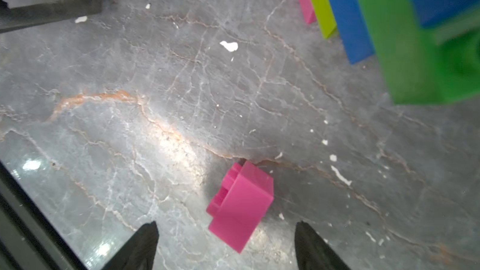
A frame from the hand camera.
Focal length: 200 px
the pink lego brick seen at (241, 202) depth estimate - 9.7cm
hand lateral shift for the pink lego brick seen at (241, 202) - 0.6cm right
